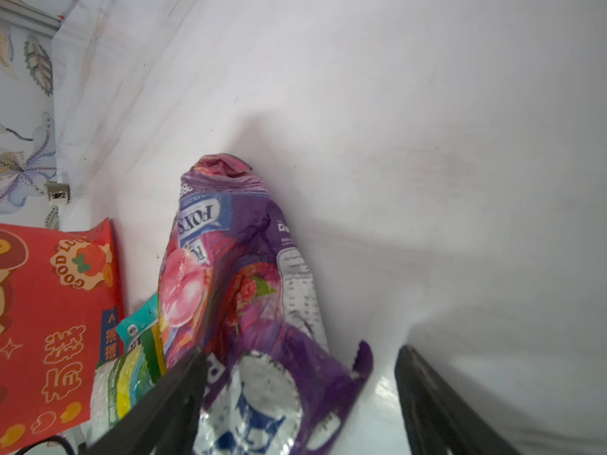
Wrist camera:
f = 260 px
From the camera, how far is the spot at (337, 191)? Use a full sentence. From the viewpoint of this photo, the spot at (337, 191) is 0.107 m away.
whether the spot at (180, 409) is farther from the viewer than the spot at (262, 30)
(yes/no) No.
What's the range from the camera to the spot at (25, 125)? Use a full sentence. The camera is separated from the spot at (25, 125) by 0.504 m.
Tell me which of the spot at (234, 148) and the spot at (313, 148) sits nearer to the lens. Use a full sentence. Depth-wise, of the spot at (234, 148) and the spot at (313, 148), the nearer is the spot at (313, 148).
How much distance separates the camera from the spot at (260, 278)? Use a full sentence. The camera is separated from the spot at (260, 278) by 0.098 m.
